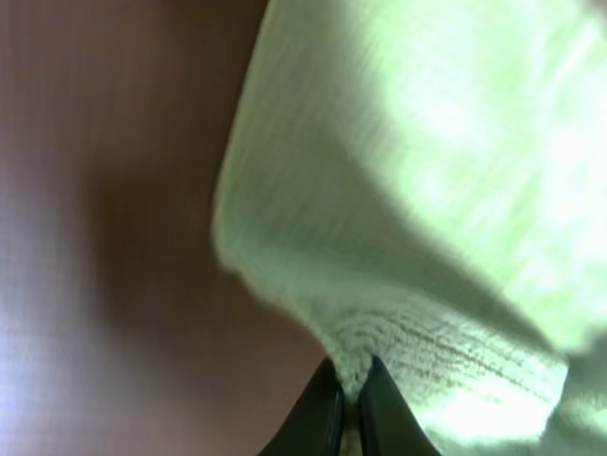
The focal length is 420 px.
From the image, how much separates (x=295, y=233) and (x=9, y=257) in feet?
0.29

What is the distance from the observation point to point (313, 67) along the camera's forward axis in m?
0.16

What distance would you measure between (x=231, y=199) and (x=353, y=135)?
0.06 meters

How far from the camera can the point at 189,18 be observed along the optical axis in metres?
0.14

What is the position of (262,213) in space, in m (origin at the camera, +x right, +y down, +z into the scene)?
(-0.015, -0.005, 0.158)

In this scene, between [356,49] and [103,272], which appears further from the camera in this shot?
[356,49]

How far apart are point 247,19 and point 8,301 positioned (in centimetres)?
11.6

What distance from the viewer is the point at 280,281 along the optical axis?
161 millimetres

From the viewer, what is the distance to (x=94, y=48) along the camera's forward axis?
0.13 meters

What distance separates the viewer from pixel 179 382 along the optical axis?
15.1 cm

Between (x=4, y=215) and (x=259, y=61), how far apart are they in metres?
0.09

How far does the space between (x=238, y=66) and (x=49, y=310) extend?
0.10 meters

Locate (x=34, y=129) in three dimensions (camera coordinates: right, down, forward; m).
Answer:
(-0.076, -0.028, 0.127)

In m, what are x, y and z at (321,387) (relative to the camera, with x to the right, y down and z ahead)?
(0.003, 0.029, 0.075)

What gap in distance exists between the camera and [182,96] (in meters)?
0.14

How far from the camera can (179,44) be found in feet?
0.46

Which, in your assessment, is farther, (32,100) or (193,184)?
(193,184)

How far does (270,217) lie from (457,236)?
3.79 inches

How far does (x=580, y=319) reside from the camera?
25.5 cm

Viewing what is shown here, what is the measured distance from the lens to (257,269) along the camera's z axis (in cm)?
15.9

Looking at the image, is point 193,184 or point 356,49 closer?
point 193,184
